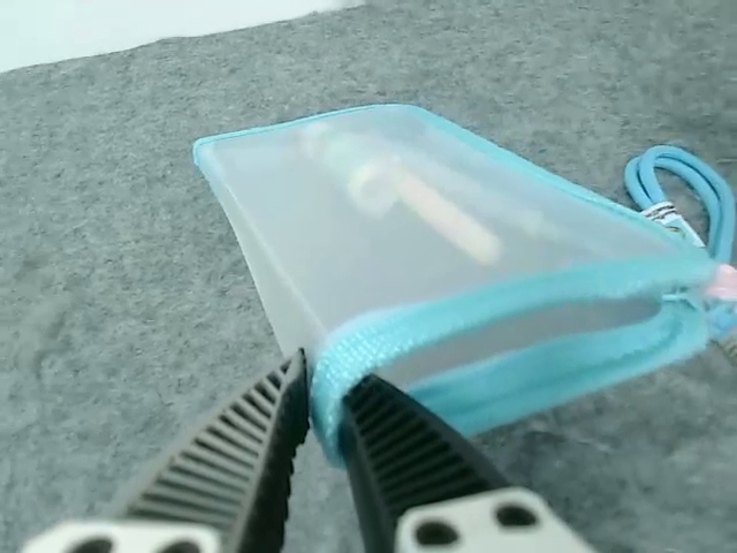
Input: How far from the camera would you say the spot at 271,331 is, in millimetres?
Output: I'd say 231 mm.
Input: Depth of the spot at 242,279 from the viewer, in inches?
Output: Somewhere near 9.8 in.
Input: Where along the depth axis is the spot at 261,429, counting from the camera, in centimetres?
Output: About 9.9 cm from the camera.
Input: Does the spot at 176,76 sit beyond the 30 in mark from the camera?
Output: nope
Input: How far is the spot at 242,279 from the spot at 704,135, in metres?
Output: Roughly 0.245 m.
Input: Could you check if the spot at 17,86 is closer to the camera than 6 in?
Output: nope
